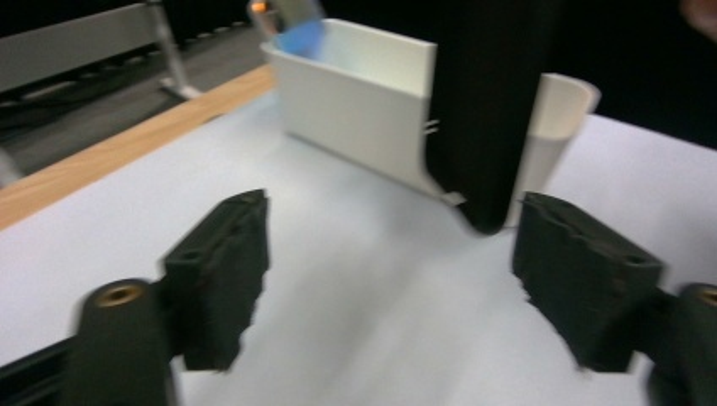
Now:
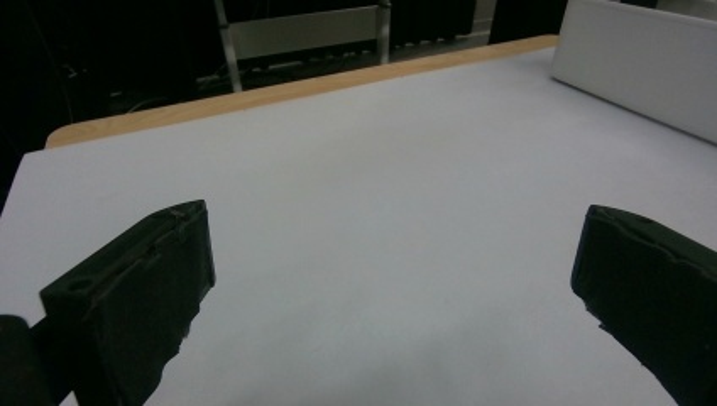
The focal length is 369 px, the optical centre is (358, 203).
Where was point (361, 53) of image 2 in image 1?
[146, 56]
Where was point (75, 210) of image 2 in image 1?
out of view
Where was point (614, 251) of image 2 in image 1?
on the gripper
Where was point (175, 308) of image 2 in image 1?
on the gripper
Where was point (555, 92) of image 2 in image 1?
[293, 152]
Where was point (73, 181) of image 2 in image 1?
out of view
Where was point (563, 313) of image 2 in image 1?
out of view
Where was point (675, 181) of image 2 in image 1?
[405, 268]
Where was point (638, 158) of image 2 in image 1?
[371, 241]
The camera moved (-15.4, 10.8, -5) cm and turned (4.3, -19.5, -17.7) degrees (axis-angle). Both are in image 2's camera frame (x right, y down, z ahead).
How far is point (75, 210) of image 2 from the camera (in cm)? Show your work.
Same point in image 1: out of view, so can't triangulate
Depth ≈ 26.9 cm
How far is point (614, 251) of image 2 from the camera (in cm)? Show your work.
Same point in image 1: it moves with the camera, so can't triangulate
Depth ≈ 7.8 cm
